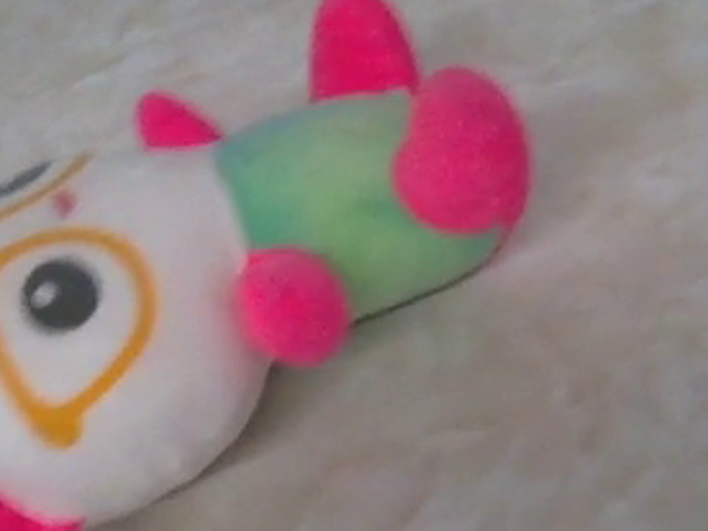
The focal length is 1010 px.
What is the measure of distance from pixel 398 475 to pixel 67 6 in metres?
0.335

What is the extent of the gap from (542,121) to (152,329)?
181 mm

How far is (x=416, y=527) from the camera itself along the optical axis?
0.280m

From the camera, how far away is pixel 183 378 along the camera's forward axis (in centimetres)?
26.3

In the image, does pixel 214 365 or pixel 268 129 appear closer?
pixel 214 365

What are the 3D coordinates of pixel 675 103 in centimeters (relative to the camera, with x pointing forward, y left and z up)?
(36.6, -11.7, 5.8)

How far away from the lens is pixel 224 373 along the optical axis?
271 mm

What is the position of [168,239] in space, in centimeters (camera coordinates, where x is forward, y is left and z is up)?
(27.6, 4.9, 0.6)

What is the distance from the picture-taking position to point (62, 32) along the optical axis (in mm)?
507

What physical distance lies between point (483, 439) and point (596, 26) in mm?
194

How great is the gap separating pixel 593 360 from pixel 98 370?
0.144 meters

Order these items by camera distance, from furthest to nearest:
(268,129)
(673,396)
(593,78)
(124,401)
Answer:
(593,78)
(268,129)
(673,396)
(124,401)

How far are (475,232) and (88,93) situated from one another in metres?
0.245

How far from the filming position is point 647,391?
0.948 feet

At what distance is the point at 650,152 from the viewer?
353 millimetres

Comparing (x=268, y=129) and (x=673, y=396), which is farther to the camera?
(x=268, y=129)

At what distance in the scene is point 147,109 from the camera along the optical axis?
33.9cm

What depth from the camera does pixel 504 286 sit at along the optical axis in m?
0.330

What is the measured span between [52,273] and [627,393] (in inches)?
6.45

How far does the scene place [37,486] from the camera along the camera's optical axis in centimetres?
25.7

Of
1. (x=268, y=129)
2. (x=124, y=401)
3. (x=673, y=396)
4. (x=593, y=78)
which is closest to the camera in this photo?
(x=124, y=401)

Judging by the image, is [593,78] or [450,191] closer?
[450,191]

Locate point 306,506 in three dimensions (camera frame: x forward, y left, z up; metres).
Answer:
(0.294, 0.014, -0.071)
